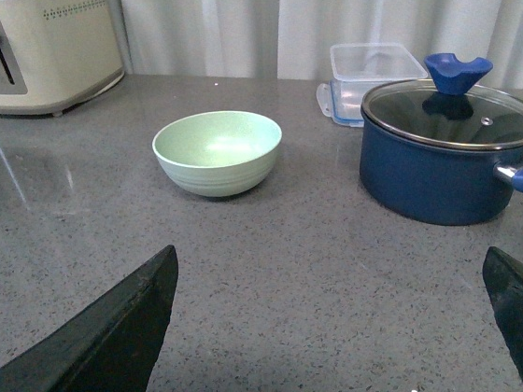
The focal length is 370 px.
| the green bowl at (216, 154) left/right of gripper | Left |
| end effector to the green bowl axial | 31.8 centimeters |
